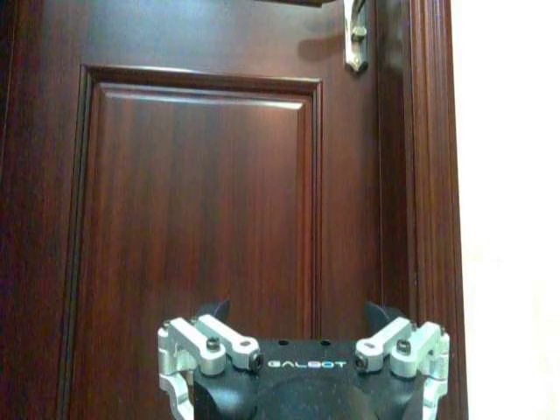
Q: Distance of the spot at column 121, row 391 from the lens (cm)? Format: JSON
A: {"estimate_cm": 47.9}
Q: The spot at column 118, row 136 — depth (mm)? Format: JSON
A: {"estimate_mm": 510}
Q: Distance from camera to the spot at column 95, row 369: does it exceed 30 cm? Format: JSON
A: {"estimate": true}
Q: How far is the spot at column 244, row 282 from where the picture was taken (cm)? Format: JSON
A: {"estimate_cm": 51.5}
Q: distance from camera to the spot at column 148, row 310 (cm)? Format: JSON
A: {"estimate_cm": 49.3}
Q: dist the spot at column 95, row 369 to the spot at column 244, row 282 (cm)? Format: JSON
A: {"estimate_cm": 27.2}
